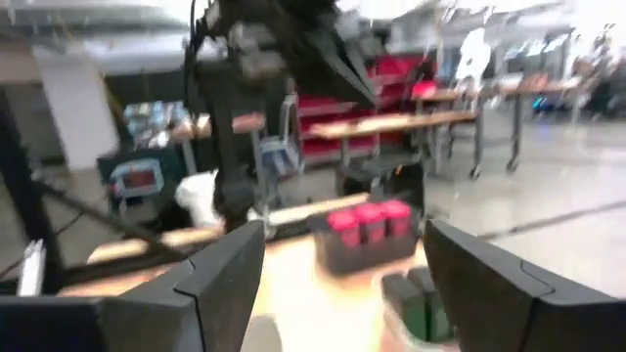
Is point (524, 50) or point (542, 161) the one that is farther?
point (524, 50)

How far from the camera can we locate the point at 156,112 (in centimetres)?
212.1

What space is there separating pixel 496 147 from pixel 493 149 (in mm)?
42

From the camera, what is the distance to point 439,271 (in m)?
0.094

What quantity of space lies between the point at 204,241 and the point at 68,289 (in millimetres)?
273

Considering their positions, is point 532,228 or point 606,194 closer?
point 532,228

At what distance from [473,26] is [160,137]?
16.344 ft

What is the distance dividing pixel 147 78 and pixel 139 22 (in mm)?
976

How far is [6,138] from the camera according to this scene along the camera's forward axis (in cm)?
50.6

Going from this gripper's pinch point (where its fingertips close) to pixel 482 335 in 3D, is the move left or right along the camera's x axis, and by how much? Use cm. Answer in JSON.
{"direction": "right", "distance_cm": 2.9}

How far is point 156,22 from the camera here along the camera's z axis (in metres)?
4.337

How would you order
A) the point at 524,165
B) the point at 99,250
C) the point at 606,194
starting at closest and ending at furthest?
1. the point at 99,250
2. the point at 606,194
3. the point at 524,165

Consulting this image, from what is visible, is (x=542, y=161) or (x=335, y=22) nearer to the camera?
(x=335, y=22)

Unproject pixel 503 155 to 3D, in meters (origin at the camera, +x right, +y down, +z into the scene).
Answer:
(2.354, -0.267, 3.937)

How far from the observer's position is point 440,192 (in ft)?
10.490

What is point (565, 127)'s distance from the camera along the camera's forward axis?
5.204 m

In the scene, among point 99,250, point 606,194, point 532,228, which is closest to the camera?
point 99,250

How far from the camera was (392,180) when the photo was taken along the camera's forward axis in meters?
2.376

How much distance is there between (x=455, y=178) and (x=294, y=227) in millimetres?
3215

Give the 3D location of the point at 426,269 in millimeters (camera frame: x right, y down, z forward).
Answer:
(143, 119, 406)

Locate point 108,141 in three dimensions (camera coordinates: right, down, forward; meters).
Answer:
(-2.939, -0.510, 4.446)

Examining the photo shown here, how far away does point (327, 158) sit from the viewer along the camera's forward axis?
13.256ft

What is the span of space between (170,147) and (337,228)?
2206 mm

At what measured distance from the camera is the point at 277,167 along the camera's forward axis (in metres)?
3.279

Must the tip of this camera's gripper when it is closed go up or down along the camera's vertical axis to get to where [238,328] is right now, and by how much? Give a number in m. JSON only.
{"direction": "down", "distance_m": 0.020}

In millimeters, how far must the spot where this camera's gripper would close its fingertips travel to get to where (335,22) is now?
258

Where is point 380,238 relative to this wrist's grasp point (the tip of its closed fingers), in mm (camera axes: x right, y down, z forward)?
(110, 95, 482)
